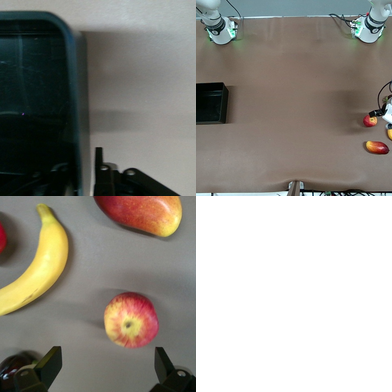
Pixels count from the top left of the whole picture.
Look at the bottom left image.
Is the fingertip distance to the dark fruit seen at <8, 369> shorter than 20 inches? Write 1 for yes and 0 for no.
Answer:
1
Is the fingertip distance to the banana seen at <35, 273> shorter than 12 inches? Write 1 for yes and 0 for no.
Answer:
1
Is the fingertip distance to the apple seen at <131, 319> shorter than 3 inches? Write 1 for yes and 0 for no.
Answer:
1
